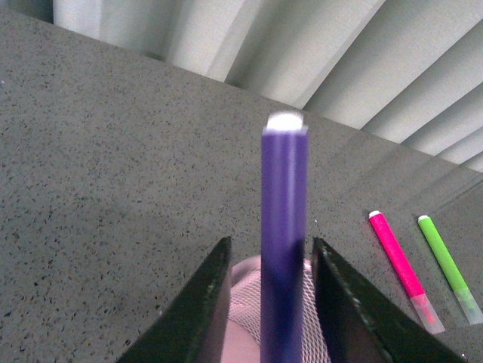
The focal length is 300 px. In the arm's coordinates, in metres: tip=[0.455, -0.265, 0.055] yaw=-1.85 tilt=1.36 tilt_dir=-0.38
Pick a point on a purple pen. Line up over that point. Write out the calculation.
Purple pen: pixel (285, 135)
Spot straight below the gripper: (267, 249)
Error right in the image ≈ -0.011 m, after correcting for the viewing angle (in raw pixels, the point is right of the landing spot)
Error up in the image ≈ 0.017 m
Image right, in the arm's axes = (cos(yaw), sin(yaw)) = (cos(-1.85), sin(-1.85)) = (-0.276, -0.961)
Image up, in the arm's axes = (-sin(yaw), cos(yaw)) = (0.961, -0.276)
Move = error right × image right + error up × image up = -0.011 × (-0.276, -0.961) + 0.017 × (0.961, -0.276) = (0.019, 0.006) m
New position = tip + move = (0.455, -0.265) + (0.019, 0.006) = (0.474, -0.259) m
Length of the move = √(0.019² + 0.006²) = 0.01992 m
Already lined up (within 0.02 m)? 0.01992 < 0.02, so yes
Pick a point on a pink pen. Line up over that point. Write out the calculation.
Pink pen: pixel (430, 319)
Spot straight below the gripper: (267, 249)
Error right in the image ≈ 0.268 m
Error up in the image ≈ 0.072 m, after correcting for the viewing angle (in raw pixels, the point is below the landing spot)
Image right, in the arm's axes = (cos(yaw), sin(yaw)) = (cos(-1.85), sin(-1.85)) = (-0.276, -0.961)
Image up, in the arm's axes = (-sin(yaw), cos(yaw)) = (0.961, -0.276)
Move = error right × image right + error up × image up = 0.268 × (-0.276, -0.961) + 0.072 × (0.961, -0.276) = (-0.005, -0.277) m
New position = tip + move = (0.455, -0.265) + (-0.005, -0.277) = (0.450, -0.542) m
Length of the move = √((-0.005)² + (-0.277)²) = 0.277 m
Already lined up (within 0.02 m)? 0.277 ≥ 0.02, so no
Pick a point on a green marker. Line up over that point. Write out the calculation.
Green marker: pixel (462, 291)
Spot straight below the gripper: (267, 249)
Error right in the image ≈ 0.332 m
Error up in the image ≈ 0.112 m, after correcting for the viewing angle (in raw pixels, the point is below the landing spot)
Image right, in the arm's axes = (cos(yaw), sin(yaw)) = (cos(-1.85), sin(-1.85)) = (-0.276, -0.961)
Image up, in the arm's axes = (-sin(yaw), cos(yaw)) = (0.961, -0.276)
Move = error right × image right + error up × image up = 0.332 × (-0.276, -0.961) + 0.112 × (0.961, -0.276) = (0.016, -0.350) m
New position = tip + move = (0.455, -0.265) + (0.016, -0.350) = (0.471, -0.615) m
Length of the move = √(0.016² + (-0.350)²) = 0.350 m
Already lined up (within 0.02 m)? 0.350 ≥ 0.02, so no
